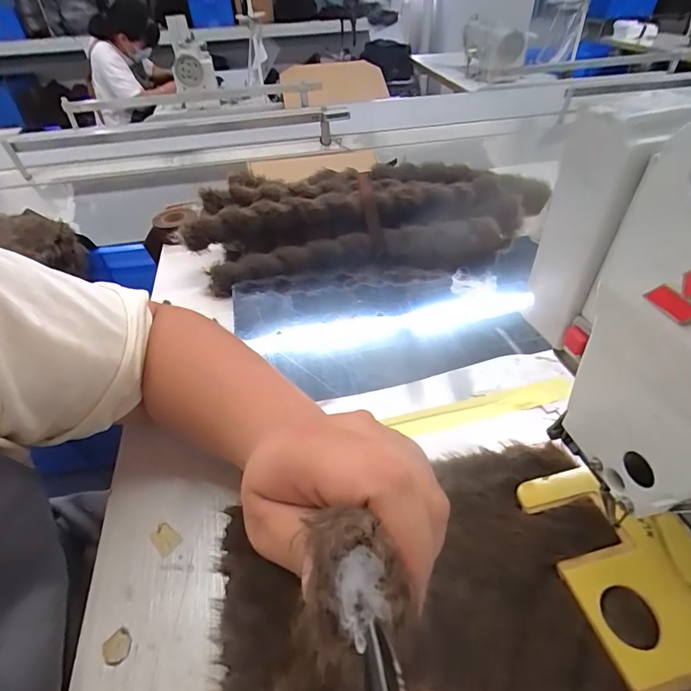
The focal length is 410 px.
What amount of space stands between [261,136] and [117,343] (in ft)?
3.32

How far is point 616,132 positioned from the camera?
0.574 feet

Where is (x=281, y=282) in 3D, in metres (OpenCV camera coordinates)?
(-0.091, -0.089, 0.573)

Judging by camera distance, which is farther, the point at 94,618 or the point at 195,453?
the point at 195,453

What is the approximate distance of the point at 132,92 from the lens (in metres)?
1.85

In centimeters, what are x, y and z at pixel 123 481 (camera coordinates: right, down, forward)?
(-19.9, 12.1, 36.3)

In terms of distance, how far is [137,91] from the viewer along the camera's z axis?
1872 millimetres

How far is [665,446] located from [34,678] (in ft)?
1.15

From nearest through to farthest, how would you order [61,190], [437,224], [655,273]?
[655,273] → [437,224] → [61,190]

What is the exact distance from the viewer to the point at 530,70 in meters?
1.53

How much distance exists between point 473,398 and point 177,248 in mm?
548

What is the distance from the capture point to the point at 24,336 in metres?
0.25

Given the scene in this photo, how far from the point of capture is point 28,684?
0.22 meters

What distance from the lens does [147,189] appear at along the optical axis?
106.9cm

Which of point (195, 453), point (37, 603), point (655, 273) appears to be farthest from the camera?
point (195, 453)

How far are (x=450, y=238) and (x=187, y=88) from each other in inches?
68.75

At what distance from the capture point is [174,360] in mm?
315

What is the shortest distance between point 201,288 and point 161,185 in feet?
2.17

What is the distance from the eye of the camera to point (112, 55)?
6.110 feet

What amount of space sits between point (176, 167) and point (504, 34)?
5.617 ft

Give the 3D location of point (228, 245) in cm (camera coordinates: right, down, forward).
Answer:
(-17.0, -14.4, 58.7)

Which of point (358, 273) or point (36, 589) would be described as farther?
point (358, 273)
